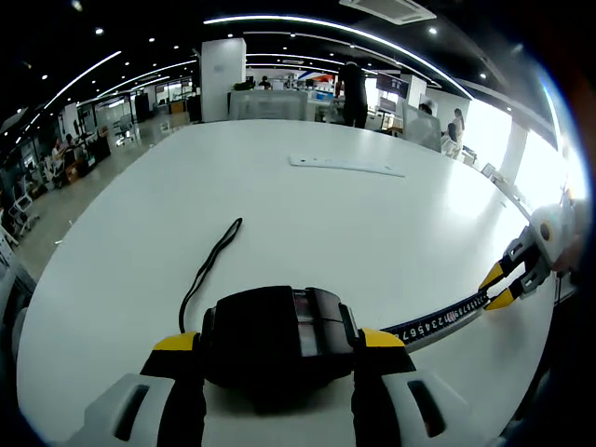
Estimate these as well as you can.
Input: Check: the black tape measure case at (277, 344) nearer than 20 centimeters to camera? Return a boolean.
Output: true
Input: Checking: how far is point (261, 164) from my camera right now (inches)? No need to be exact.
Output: It's roughly 15 inches from the lens.
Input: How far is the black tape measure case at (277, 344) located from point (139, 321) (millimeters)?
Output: approx 155 millimeters
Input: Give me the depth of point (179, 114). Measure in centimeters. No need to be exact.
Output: Maybe 408 centimeters.
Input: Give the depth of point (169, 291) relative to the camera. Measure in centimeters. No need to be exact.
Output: Around 16 centimeters.
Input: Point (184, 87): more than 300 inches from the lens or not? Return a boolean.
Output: false
